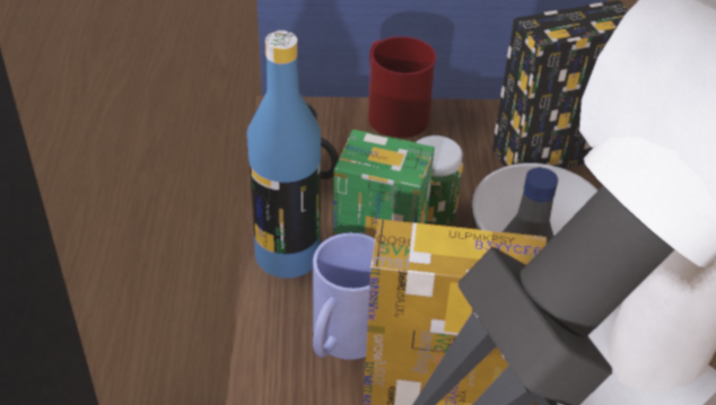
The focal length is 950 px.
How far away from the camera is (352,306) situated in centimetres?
94.7

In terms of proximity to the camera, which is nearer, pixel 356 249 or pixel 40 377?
pixel 356 249

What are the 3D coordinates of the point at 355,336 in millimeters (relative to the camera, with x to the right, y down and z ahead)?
(-3, 138, 982)

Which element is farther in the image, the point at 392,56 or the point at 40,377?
the point at 40,377

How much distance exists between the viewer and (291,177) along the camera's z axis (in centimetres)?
97.9

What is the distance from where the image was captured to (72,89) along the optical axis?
279.6 cm

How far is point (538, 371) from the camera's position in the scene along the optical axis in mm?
486

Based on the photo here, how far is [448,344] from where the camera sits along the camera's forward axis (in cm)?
88.1

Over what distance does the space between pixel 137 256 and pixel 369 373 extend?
59.49 inches

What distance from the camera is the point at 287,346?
1.02 meters

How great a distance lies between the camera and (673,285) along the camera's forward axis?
0.74 m

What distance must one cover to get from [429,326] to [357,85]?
29.75 inches

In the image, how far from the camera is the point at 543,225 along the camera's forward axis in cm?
90.2

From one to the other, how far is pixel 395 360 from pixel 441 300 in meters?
0.10

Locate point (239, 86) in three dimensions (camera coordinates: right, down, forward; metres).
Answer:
(-0.352, -0.347, 2.831)

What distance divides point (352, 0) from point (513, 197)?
44.9cm

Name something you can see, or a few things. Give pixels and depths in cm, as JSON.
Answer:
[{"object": "mug", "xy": [338, 302], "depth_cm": 94.7}, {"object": "box", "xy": [551, 84], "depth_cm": 111.9}, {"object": "bottle", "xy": [285, 167], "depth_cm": 96.8}]
